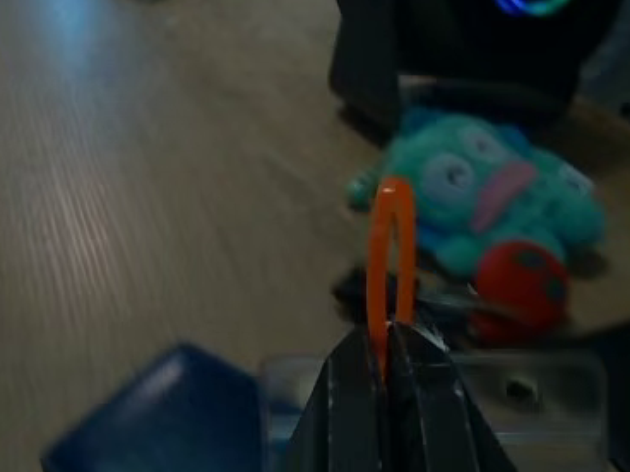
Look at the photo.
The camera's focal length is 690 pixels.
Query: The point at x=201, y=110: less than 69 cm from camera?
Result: Yes.
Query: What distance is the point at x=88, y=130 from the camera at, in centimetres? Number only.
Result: 37.4
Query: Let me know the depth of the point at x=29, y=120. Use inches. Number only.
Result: 15.0
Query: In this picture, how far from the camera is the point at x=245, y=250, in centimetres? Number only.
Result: 29.2
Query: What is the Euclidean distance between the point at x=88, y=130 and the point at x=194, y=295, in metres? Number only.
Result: 0.155
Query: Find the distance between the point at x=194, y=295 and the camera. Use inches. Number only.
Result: 10.4
